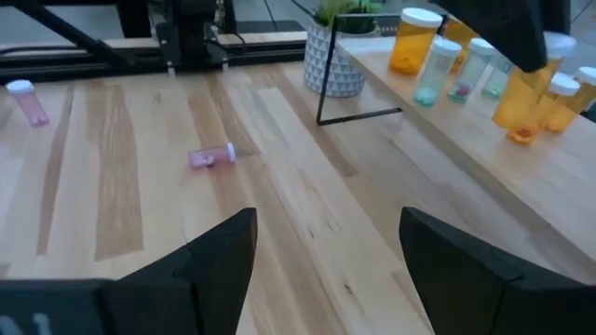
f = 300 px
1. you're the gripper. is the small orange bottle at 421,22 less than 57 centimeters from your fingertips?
yes
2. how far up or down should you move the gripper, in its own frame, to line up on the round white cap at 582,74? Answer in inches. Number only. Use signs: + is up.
1.6
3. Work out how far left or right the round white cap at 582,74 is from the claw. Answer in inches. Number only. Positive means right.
9.7
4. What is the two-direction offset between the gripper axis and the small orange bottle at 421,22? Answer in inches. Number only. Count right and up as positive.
(4.7, 3.5)
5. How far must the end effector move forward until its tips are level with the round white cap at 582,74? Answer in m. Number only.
0.193
